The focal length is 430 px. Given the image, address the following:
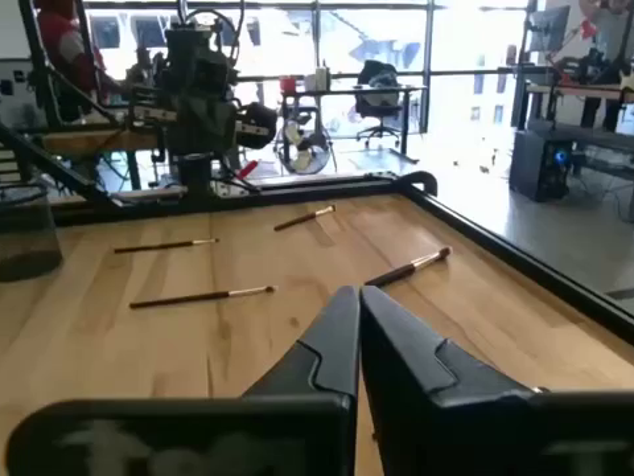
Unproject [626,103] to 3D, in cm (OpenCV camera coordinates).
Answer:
(209.9, -90.8, 283.7)

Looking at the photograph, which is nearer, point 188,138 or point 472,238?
point 188,138

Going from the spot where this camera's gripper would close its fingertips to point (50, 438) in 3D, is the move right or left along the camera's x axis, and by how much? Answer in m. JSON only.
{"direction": "left", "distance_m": 0.033}

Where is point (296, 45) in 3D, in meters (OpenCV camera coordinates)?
(-0.218, -2.075, 4.608)

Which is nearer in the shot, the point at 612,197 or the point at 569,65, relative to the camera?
the point at 612,197

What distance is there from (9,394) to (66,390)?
0.043 meters

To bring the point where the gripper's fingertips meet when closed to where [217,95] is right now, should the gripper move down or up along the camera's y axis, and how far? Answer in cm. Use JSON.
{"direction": "up", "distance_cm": 20.3}

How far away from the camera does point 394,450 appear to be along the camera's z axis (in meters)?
0.078

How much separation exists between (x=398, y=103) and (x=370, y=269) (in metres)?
4.762

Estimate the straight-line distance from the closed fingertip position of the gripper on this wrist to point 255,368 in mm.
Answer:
277

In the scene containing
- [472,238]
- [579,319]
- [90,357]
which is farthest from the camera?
[472,238]

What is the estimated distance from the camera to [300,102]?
460.7 cm

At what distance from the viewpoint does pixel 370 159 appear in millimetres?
4712

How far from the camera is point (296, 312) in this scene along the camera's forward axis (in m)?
0.438

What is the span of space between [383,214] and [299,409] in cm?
67.9

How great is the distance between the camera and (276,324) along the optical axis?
1.376ft

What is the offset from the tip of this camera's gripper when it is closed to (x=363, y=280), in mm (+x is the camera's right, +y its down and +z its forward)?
(42, 32, 387)

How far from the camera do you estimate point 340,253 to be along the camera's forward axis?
56.9cm

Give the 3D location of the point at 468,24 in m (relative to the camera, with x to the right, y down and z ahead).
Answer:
(1.675, -2.360, 4.672)

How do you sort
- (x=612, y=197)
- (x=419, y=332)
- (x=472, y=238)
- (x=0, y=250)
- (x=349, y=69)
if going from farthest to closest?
(x=349, y=69) > (x=612, y=197) > (x=472, y=238) > (x=0, y=250) > (x=419, y=332)

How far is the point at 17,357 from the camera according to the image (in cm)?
38.3

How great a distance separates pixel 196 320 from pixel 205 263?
131mm

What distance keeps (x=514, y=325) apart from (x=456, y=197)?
10.829 feet

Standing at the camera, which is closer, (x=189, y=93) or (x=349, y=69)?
(x=189, y=93)

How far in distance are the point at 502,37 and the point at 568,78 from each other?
153.9cm

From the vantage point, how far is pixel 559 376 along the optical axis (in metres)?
0.340

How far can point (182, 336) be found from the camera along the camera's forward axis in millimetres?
406
